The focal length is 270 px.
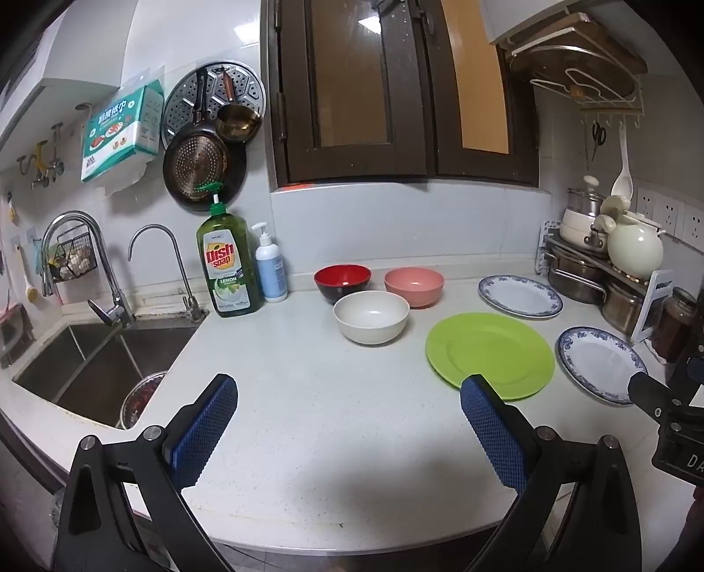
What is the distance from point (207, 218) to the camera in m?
0.570

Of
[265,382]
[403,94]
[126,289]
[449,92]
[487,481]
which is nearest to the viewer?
[487,481]

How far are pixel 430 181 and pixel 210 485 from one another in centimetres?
68.4

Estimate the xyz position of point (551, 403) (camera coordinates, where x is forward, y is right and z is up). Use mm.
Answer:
(273, 277, -143)

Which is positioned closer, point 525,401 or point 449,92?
point 525,401

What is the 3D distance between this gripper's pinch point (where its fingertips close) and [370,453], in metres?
0.189

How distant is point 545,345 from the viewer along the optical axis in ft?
1.171

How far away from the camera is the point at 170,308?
0.629 m

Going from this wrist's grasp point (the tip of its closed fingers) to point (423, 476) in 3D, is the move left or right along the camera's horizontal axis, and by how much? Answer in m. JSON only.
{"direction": "right", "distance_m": 0.077}

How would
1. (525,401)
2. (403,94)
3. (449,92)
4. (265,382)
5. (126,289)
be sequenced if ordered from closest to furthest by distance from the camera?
(525,401) → (265,382) → (403,94) → (449,92) → (126,289)

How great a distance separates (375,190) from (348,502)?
57.2 centimetres

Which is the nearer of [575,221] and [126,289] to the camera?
[575,221]

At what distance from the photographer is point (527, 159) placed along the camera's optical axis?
58.2cm

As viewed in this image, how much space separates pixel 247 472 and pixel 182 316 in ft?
1.656

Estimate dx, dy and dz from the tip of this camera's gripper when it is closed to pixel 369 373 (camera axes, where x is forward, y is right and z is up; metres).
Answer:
(0.251, 0.031, -0.073)

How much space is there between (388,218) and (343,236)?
0.367 ft

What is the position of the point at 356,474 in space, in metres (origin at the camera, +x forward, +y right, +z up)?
(0.238, 0.008, -0.181)

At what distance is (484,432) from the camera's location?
8.0cm

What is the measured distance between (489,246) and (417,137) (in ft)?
1.109

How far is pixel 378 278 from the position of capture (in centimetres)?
64.8

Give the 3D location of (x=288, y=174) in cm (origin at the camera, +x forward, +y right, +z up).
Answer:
(60.3, -14.8, 30.6)

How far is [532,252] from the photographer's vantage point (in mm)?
642

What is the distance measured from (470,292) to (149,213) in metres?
0.838

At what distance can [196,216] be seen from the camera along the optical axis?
566mm

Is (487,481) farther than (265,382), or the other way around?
(265,382)

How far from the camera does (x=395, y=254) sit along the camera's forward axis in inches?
25.16

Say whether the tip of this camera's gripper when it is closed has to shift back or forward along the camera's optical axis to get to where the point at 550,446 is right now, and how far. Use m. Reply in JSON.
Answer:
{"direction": "back", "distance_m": 0.077}
